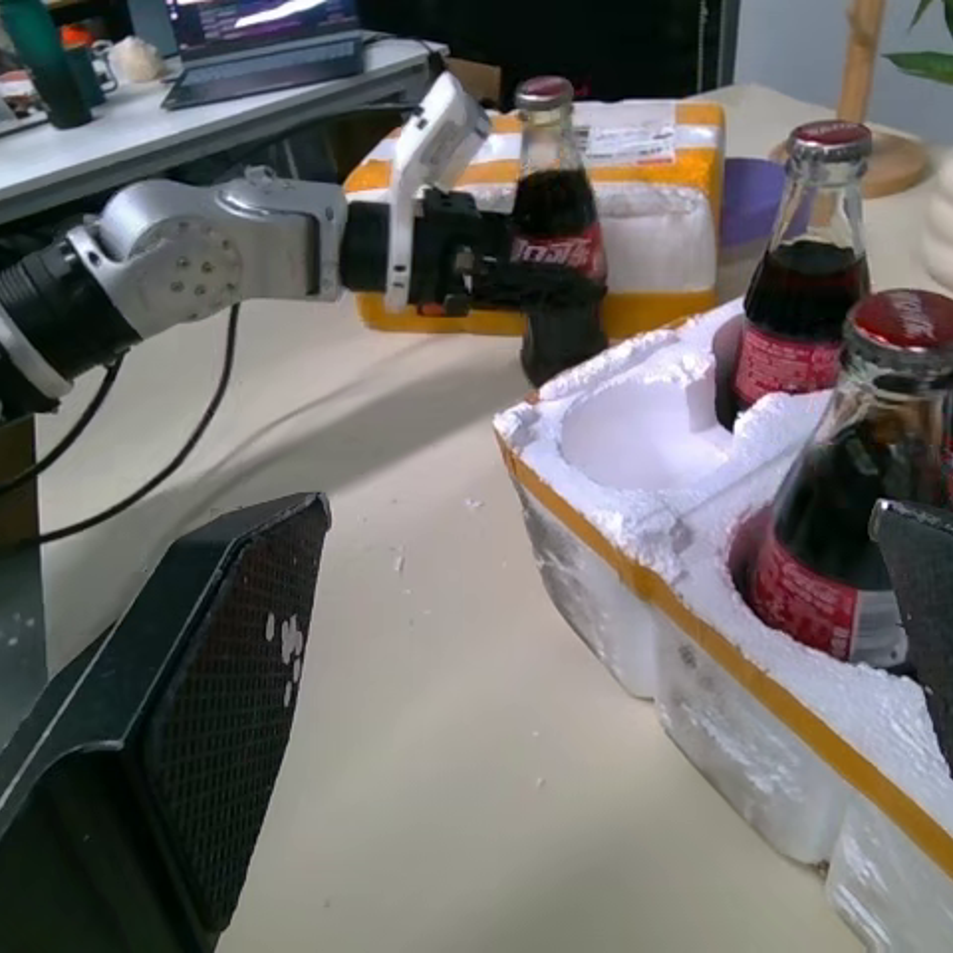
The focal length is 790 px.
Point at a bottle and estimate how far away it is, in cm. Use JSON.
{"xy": [820, 586], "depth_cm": 21.9}
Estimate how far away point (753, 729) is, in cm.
23.7
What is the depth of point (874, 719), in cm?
19.8
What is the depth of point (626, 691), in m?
0.32
